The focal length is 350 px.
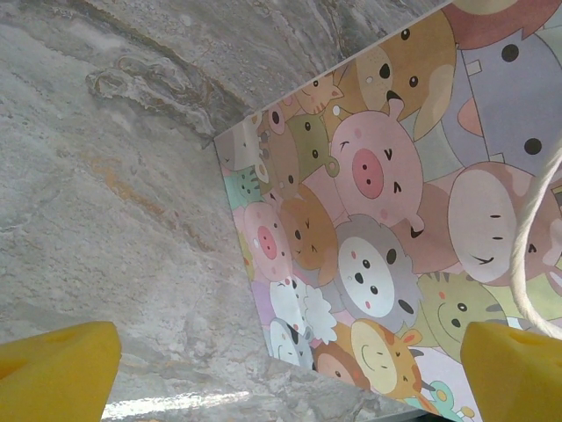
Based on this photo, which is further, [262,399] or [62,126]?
[262,399]

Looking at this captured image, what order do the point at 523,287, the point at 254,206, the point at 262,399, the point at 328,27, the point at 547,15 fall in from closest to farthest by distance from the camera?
the point at 523,287, the point at 547,15, the point at 254,206, the point at 262,399, the point at 328,27

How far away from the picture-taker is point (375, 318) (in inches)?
8.27

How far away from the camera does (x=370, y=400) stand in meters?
0.40

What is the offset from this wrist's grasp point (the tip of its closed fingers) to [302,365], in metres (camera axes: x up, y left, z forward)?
(-0.095, -0.013, 0.198)

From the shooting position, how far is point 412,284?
0.18 metres

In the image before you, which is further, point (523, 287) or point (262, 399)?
point (262, 399)

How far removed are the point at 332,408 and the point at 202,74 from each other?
361 millimetres

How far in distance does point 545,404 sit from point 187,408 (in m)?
0.27

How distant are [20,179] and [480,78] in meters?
0.27

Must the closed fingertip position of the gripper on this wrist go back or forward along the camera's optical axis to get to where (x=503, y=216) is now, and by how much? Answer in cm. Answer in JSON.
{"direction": "forward", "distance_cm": 4.9}

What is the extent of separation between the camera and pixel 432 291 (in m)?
0.17

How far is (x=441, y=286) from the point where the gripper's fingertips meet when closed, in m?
0.11

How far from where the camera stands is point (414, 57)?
0.15 m

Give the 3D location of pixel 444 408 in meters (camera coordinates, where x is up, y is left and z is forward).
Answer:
(-0.112, -0.091, 0.194)

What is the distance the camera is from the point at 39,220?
225 mm

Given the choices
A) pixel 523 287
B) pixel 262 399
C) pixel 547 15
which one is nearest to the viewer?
pixel 523 287

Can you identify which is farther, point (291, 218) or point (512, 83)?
point (291, 218)

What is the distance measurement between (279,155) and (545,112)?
0.15m

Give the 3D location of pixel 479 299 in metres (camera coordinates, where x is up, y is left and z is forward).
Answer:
(-0.041, -0.090, 0.158)

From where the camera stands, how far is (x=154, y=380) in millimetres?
259

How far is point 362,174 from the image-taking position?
18.9 cm

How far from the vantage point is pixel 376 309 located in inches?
8.16

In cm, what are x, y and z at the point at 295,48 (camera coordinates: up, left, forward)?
(18.2, -1.1, 38.3)

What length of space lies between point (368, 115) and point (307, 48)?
25.8 centimetres

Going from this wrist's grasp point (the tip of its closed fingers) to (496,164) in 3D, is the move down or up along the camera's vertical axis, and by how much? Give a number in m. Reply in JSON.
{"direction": "up", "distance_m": 0.054}

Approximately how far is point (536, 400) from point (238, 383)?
10.88 inches
